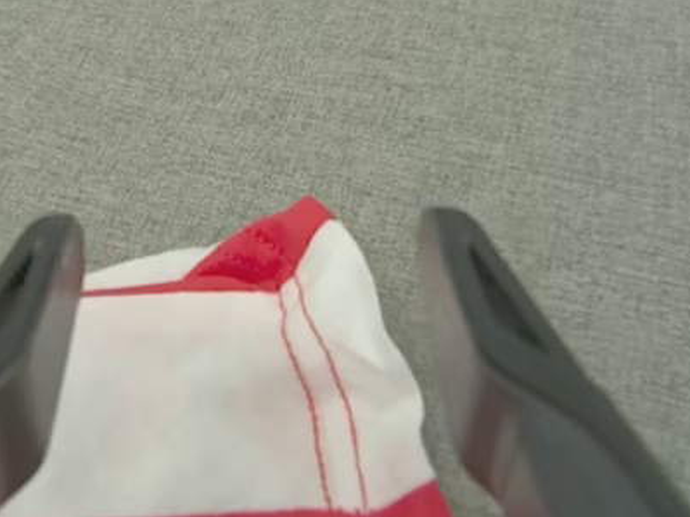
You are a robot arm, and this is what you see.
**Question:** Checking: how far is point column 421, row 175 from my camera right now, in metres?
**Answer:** Looks like 0.176 m.

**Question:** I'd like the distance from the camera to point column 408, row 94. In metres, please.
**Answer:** Close to 0.187 m.

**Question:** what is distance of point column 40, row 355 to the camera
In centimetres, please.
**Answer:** Close to 8.6 cm.

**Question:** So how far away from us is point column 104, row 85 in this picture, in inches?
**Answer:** Estimated at 7.5 in.

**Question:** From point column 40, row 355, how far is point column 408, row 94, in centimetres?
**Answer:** I'd say 12.0 cm.

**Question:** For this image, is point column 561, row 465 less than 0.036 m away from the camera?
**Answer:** no

